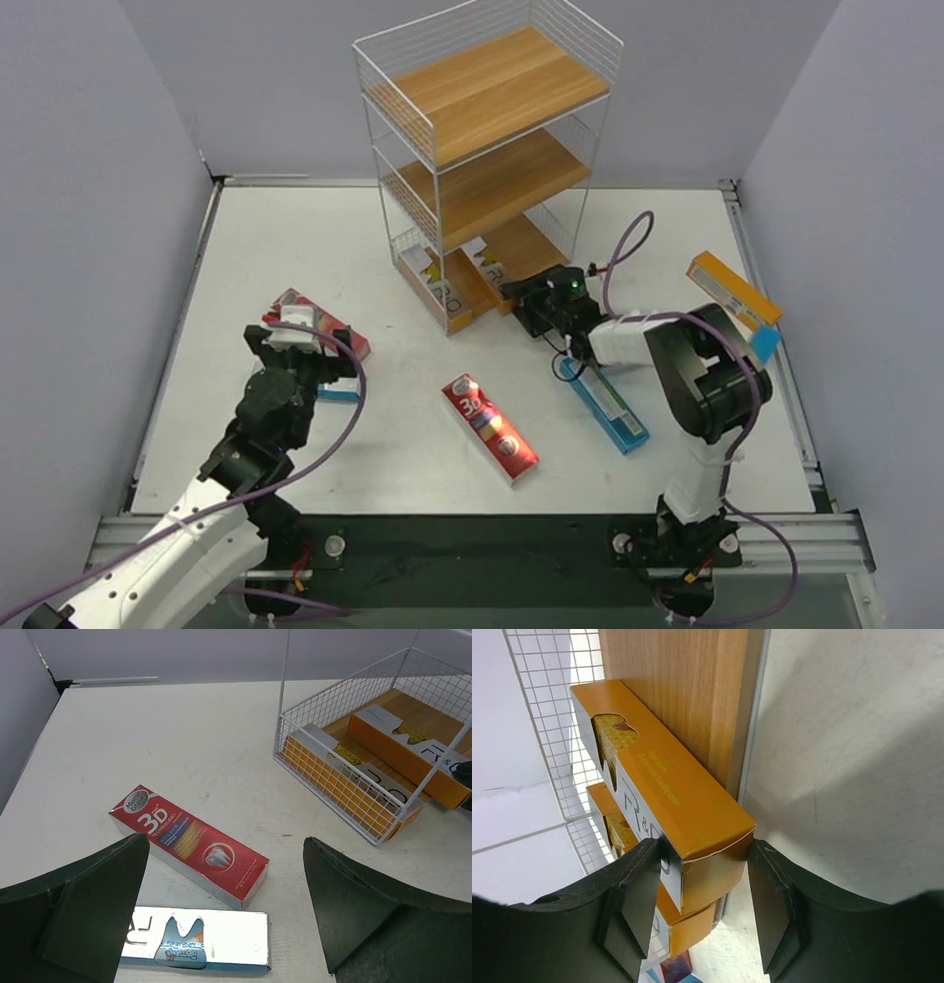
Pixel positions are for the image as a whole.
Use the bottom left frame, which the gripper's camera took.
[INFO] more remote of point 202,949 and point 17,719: Point 17,719
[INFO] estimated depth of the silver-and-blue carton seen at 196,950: 259 millimeters
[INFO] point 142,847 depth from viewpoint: 143 millimeters
